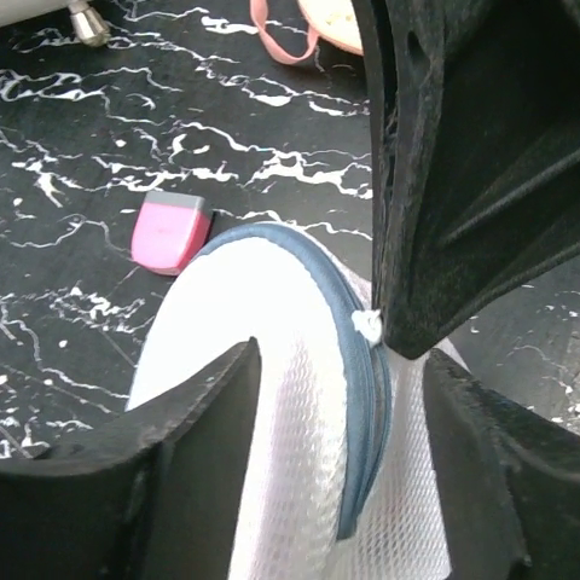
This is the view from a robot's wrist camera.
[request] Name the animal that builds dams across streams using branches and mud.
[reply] The beaver
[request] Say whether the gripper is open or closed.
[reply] Open
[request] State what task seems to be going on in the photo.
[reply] Handling the zip on a white mesh bag
[request] sideways move needed to align with the laundry bag at <255, 314>, in millimeters? Roughly is fine. Format: JSON Positive means left.
[reply] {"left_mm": 28}
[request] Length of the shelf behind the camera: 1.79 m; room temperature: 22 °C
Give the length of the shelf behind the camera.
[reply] 1.79 m
[request] Is the fingertip distance to the small pink block at <169, 231> shorter than 93mm? Format: JSON
[reply] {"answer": false}
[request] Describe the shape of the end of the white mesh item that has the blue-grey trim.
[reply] It is rounded, like an arch.
